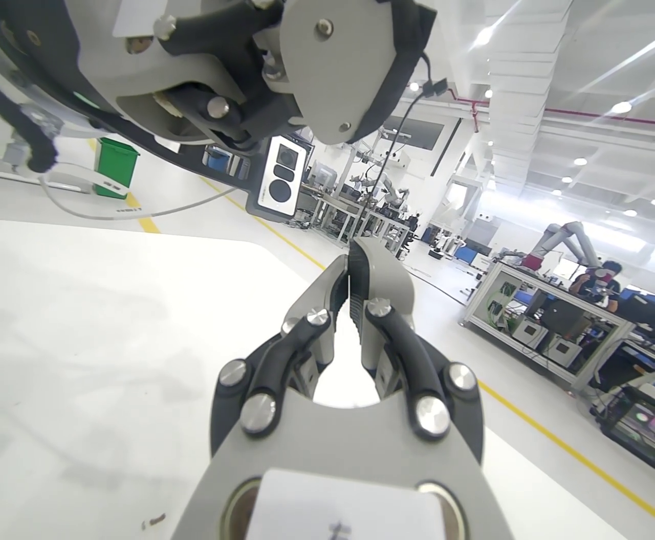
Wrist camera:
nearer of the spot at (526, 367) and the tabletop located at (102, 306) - the tabletop located at (102, 306)
